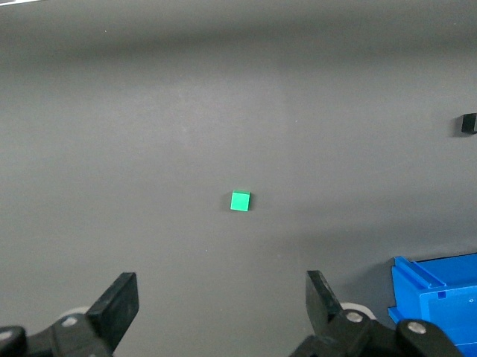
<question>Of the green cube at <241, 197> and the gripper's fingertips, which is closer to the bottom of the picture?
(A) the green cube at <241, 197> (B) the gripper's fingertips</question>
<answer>(B) the gripper's fingertips</answer>
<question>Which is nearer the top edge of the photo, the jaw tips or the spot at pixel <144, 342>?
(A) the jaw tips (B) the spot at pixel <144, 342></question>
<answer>(A) the jaw tips</answer>
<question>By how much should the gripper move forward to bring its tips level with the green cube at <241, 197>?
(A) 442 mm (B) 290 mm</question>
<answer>(A) 442 mm</answer>
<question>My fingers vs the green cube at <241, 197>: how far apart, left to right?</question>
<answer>10 mm right</answer>
